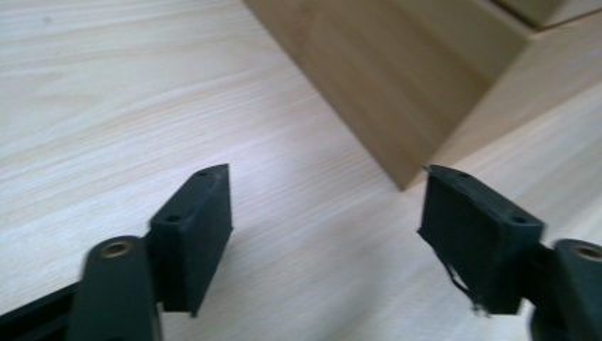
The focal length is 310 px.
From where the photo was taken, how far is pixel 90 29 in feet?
0.531

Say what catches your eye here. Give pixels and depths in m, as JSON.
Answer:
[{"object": "tea box", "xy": [396, 78], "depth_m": 0.112}]

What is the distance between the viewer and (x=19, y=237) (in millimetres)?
101

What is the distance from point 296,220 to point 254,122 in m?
0.052

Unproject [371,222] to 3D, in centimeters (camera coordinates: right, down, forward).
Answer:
(2.8, 2.1, 12.3)

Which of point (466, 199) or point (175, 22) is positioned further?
point (175, 22)

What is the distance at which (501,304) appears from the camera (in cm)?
7.0

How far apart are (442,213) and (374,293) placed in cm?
4.1

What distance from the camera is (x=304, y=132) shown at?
14.4 cm

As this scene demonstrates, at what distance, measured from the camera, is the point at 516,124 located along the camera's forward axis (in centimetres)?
15.3

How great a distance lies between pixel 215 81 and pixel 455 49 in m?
0.109

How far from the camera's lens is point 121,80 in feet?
0.477

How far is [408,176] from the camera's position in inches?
4.93

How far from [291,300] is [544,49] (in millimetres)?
105

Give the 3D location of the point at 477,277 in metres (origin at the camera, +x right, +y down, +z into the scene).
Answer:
(0.042, 0.025, 0.072)

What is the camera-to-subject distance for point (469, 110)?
0.092 metres

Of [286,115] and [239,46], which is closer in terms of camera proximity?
[286,115]

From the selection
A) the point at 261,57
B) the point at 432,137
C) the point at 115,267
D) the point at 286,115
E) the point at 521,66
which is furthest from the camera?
the point at 261,57
